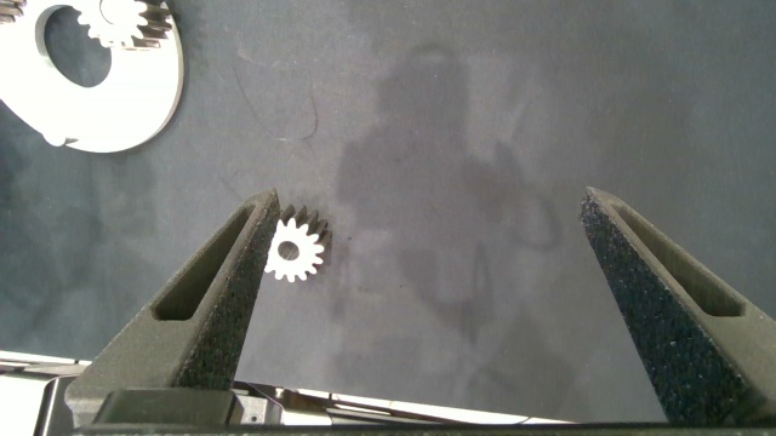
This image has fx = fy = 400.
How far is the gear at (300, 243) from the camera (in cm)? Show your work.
Physical size ≈ 5.2 cm
Endpoints: (288, 281), (310, 213)
Size in the image = √((310 - 288)² + (281 - 213)²) = 71 px
Depth = focal length · physical size / size in the image = 400 · 5.2 / 71 = 29.3 cm
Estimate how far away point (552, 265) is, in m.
0.304
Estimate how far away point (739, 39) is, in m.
0.244
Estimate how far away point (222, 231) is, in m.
0.102
